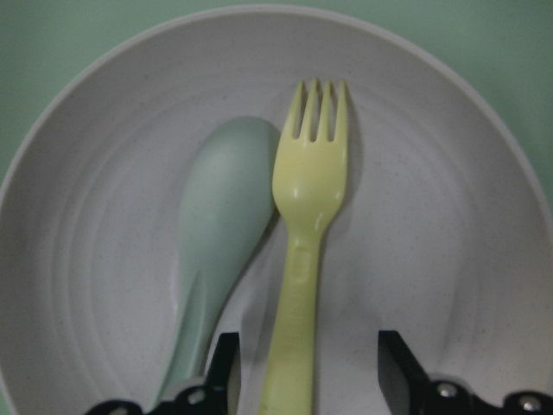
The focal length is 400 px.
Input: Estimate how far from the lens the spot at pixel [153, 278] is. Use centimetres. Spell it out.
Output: sixteen centimetres
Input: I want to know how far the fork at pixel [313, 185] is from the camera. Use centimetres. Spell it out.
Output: fourteen centimetres
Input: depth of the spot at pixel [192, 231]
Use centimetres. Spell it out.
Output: fourteen centimetres
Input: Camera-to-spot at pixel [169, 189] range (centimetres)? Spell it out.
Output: fifteen centimetres
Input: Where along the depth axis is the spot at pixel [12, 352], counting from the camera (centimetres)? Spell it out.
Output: fifteen centimetres
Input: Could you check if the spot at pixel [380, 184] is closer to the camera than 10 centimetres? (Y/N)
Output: N
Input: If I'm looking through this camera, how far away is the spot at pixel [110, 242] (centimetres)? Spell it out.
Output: sixteen centimetres
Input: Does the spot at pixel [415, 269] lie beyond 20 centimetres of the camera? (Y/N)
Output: N
